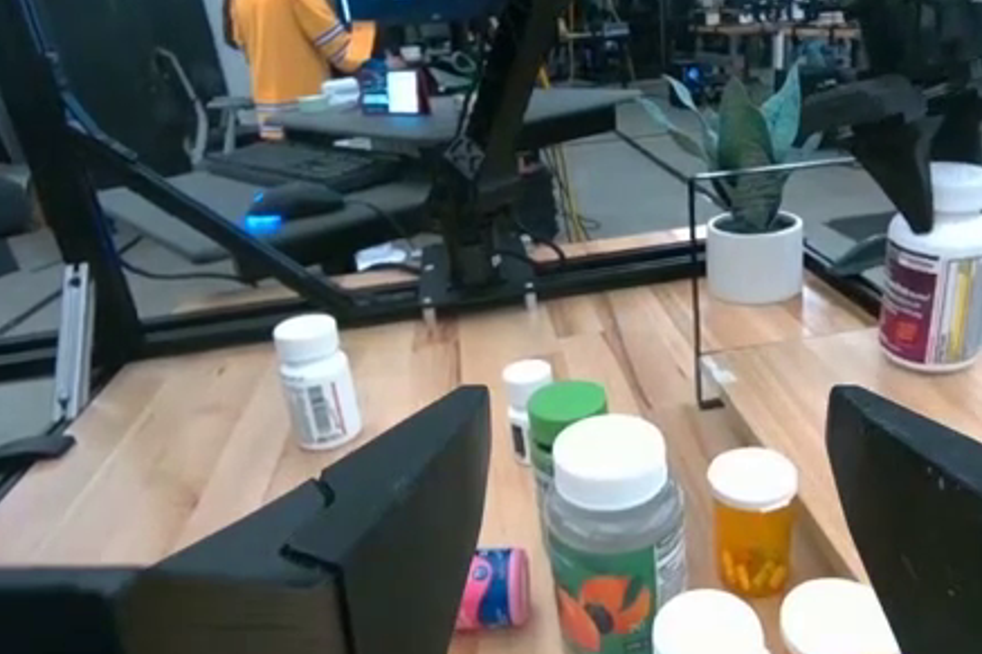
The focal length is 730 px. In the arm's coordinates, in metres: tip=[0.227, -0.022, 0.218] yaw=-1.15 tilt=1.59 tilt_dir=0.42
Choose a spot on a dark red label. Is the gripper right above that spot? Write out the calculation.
Dark red label: at (908, 284)
Going straight down, the gripper lands: below the picture
Error right in the picture ≈ 0.178 m
Error up in the picture ≈ 0.339 m
Picture right, in the arm's axes = (cos(yaw), sin(yaw)) = (cos(-1.15), sin(-1.15)) = (0.408, -0.913)
Picture up, in the arm's axes = (-sin(yaw), cos(yaw)) = (0.913, 0.408)
Move = error right × picture right + error up × picture up = 0.178 × (0.408, -0.913) + 0.339 × (0.913, 0.408) = (0.382, -0.024) m
Goal = tip + move = (0.227, -0.022) + (0.382, -0.024) = (0.609, -0.046) m
Length of the move = √(0.382² + (-0.024)²) = 0.383 m
Lined up (within 0.02 m)? 0.383 ≥ 0.02, so no
